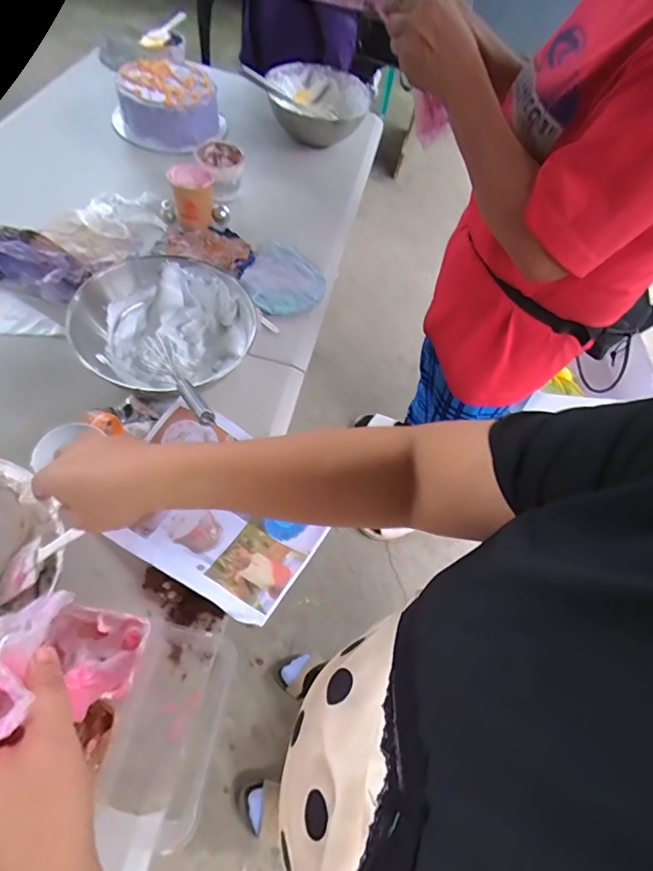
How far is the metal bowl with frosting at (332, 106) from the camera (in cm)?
111.6
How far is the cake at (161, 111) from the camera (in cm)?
103.4
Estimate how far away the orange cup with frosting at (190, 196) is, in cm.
86.3
